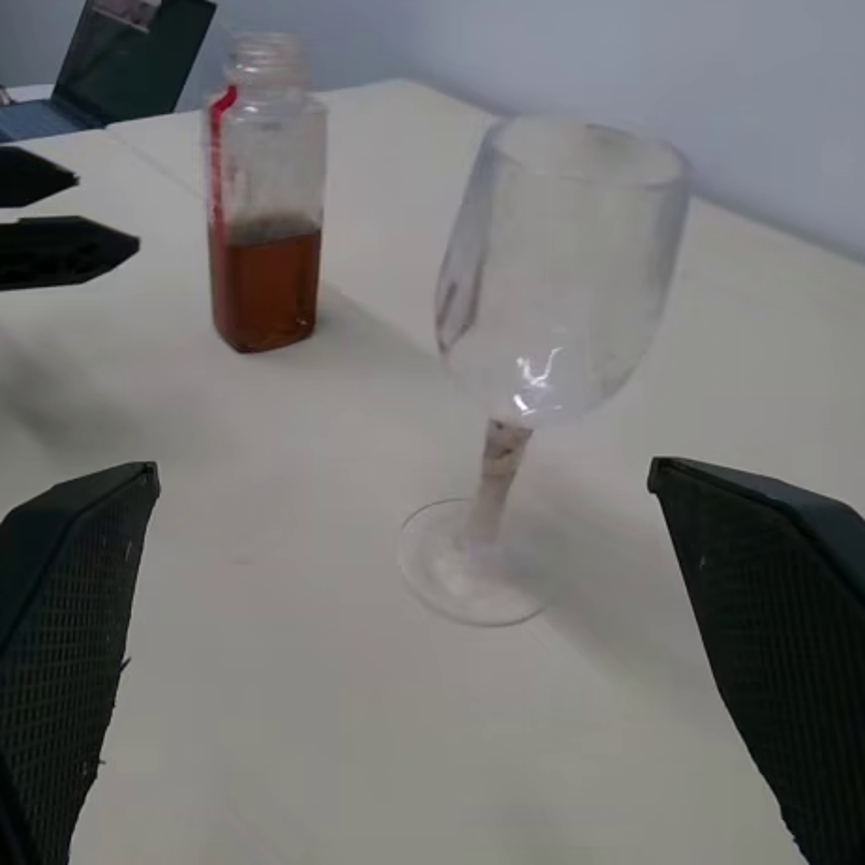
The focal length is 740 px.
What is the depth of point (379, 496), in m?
0.327
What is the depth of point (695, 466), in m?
0.097
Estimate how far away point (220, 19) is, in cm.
105.4
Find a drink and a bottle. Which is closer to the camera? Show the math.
Drink: at (269, 256), depth ≈ 37.5 cm
Bottle: at (263, 124), depth ≈ 32.9 cm
Depths: 32.9 < 37.5
Answer: bottle
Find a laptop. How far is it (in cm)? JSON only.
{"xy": [139, 34], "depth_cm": 102.9}
